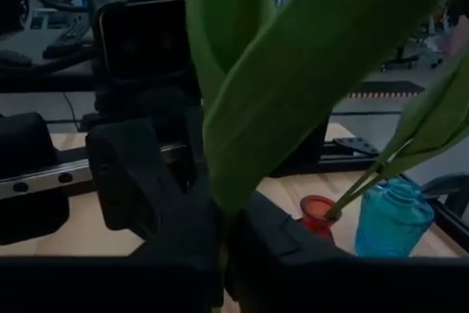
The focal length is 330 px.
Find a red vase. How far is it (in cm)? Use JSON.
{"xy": [315, 205], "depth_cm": 30.8}
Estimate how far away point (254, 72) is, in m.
0.063
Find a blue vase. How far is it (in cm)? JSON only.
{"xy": [396, 213], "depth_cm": 34.3}
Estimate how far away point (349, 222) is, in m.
0.437
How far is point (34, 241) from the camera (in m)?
0.394
